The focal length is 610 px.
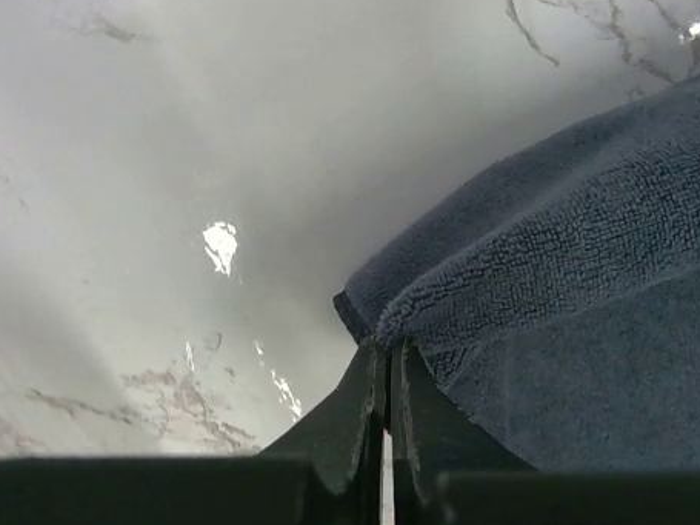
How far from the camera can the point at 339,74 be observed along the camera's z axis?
0.566 ft

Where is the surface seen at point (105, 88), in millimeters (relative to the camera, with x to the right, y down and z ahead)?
(-66, -47, 168)

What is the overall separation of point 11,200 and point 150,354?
58mm

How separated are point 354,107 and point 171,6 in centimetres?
5.5

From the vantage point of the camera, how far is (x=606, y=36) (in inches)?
6.93

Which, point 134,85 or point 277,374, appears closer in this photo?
point 134,85

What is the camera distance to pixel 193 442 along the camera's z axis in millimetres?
199

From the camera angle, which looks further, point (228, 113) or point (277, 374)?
point (277, 374)

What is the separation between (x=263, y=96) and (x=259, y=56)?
11 mm

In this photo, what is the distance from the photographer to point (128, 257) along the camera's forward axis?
0.181 m

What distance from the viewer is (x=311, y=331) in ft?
0.631

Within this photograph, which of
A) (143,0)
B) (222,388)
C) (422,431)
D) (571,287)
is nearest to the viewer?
(422,431)

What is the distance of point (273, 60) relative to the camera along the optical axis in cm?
17.0

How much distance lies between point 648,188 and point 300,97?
0.096 meters

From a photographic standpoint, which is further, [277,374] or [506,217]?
[277,374]

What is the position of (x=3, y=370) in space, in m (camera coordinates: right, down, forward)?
(-0.103, 0.032, 0.186)

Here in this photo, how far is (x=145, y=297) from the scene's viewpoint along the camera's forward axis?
0.606 feet

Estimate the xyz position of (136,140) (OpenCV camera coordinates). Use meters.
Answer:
(-0.059, -0.034, 0.173)

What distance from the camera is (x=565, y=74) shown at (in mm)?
178

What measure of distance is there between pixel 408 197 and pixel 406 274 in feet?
0.109

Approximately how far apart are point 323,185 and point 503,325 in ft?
0.234

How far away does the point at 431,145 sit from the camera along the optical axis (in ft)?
0.591

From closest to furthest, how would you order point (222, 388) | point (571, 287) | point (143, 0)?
point (571, 287)
point (143, 0)
point (222, 388)
